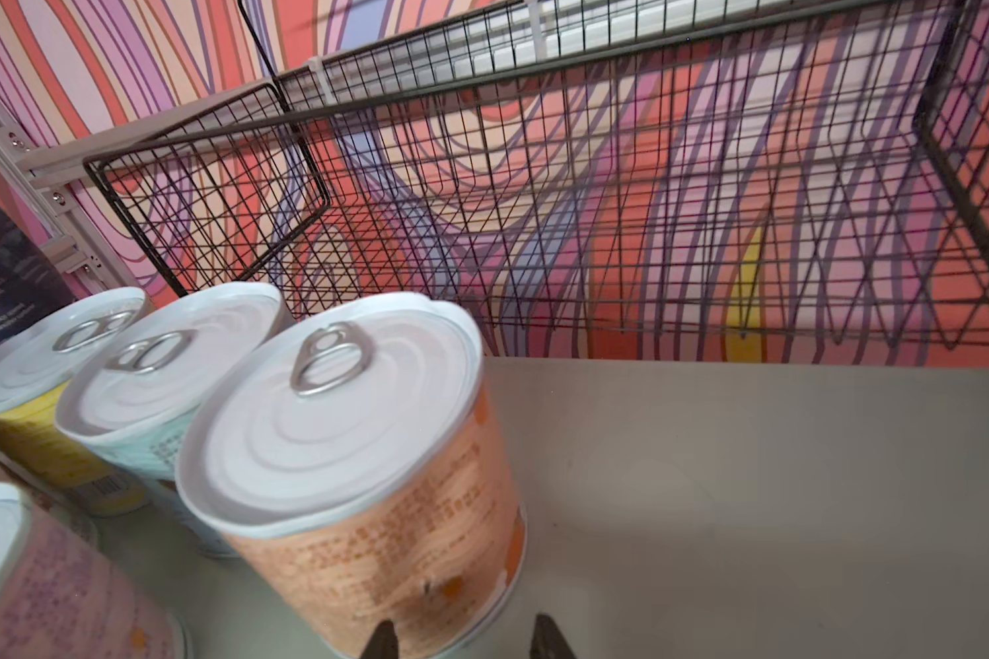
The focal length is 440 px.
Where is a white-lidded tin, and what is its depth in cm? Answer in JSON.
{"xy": [343, 465], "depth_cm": 8.9}
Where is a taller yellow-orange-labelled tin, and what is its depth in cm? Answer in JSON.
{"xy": [4, 394], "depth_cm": 16.4}
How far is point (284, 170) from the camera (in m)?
0.42
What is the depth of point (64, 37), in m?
0.42
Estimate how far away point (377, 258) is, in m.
0.44
